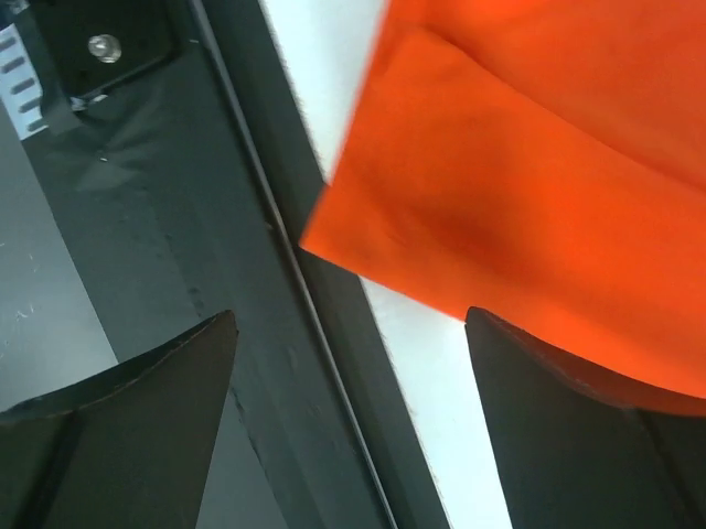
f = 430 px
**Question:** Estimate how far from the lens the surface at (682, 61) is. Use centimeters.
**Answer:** About 18.5 centimeters.

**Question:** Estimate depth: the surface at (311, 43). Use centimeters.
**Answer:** Its depth is about 21.4 centimeters.

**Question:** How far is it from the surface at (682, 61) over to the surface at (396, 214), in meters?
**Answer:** Approximately 0.140 meters.

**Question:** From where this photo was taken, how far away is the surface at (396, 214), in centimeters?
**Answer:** It's 21.9 centimeters away.

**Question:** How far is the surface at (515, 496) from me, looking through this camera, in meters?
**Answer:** I'd say 0.108 meters.

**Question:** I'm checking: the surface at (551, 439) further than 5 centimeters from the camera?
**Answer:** Yes.

